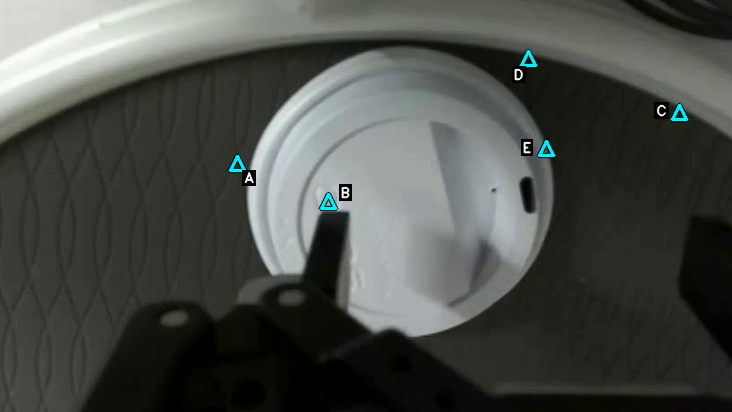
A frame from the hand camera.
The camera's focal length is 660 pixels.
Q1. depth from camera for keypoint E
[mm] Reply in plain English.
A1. Its depth is about 201 millimetres.

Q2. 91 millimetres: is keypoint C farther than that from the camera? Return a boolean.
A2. True

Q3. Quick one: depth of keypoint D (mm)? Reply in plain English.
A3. 190 millimetres.

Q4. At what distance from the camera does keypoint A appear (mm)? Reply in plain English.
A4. Estimated at 197 millimetres.

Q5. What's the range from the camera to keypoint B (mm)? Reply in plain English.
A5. About 184 millimetres.

